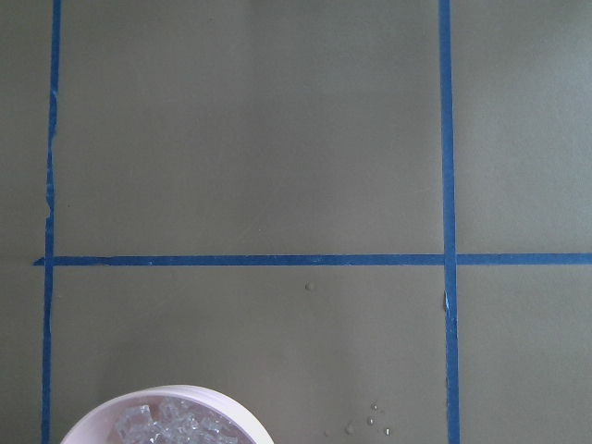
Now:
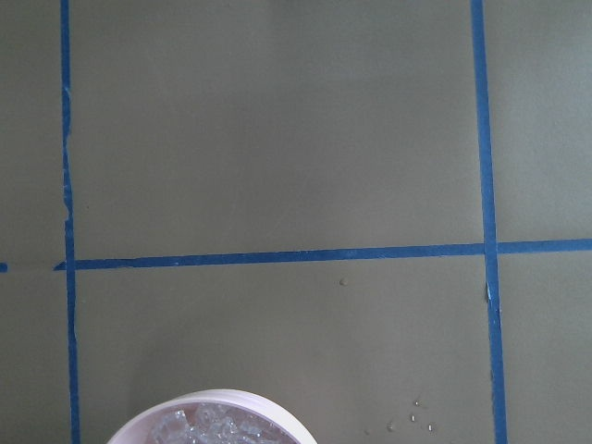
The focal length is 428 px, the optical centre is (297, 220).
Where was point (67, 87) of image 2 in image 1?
[55, 91]
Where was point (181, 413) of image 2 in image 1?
[146, 407]
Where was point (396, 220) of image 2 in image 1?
[361, 229]
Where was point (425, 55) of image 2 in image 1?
[394, 72]
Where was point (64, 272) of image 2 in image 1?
[43, 267]
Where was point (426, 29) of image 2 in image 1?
[396, 48]
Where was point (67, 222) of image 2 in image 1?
[48, 219]
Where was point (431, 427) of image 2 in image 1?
[388, 431]
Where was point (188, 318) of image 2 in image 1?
[159, 316]
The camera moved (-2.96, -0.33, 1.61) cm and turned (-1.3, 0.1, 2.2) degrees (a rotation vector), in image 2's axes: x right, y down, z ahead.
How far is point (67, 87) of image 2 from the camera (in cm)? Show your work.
Match in image 1: (55, 91)
Lens distortion: small
Corrected for the turn = (55, 91) rotated by (1.3, -0.1, -2.2) degrees = (47, 90)
Parallax in x = 47 − 67 = -20 px
Pixels from centre = 47 − 297 = -250 px
Depth = (focal length × move right − pixels from centre × move ahead) / parallax = (428 × (-2.96) − (-250) × 1.61) / (-20) = (-1266.88 − (-402.5)) / (-20) = -864.38 / (-20) = 43.2 cm
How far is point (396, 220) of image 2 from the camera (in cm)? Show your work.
Match in image 1: (361, 229)
Lens distortion: small
Corrected for the turn = (361, 229) rotated by (1.3, -0.1, -2.2) degrees = (360, 217)
Parallax in x = 360 − 396 = -36 px
Pixels from centre = 360 − 297 = 63 px
Depth = (focal length × move right − pixels from centre × move ahead) / parallax = (428 × (-2.96) − 63 × 1.61) / (-36) = (-1266.88 − 101.43) / (-36) = -1368.31 / (-36) = 38.0 cm
